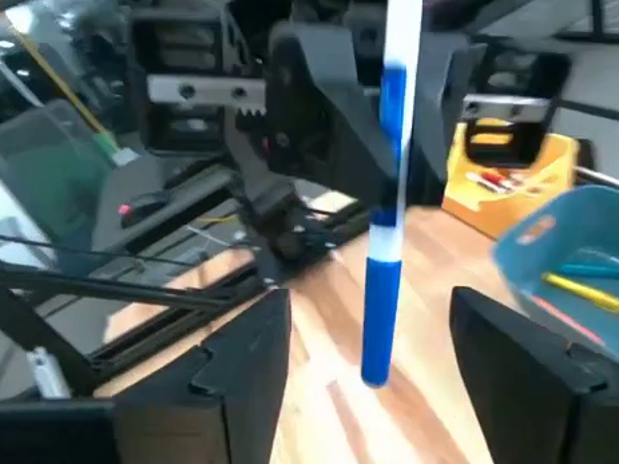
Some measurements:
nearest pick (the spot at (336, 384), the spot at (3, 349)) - the spot at (336, 384)
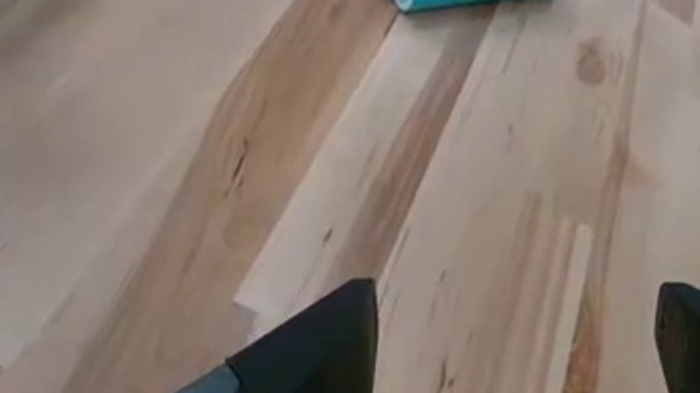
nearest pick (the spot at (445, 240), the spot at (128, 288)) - the spot at (128, 288)
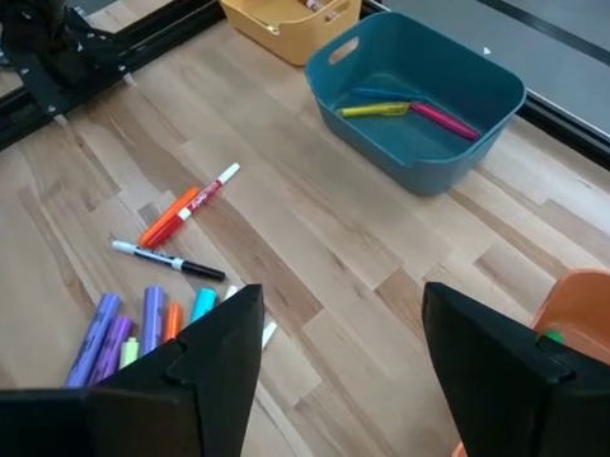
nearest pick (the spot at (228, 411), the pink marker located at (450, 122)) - the spot at (228, 411)
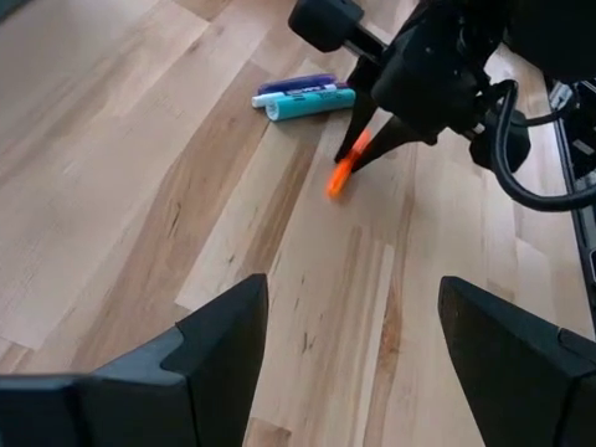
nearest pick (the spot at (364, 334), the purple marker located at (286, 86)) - the spot at (364, 334)
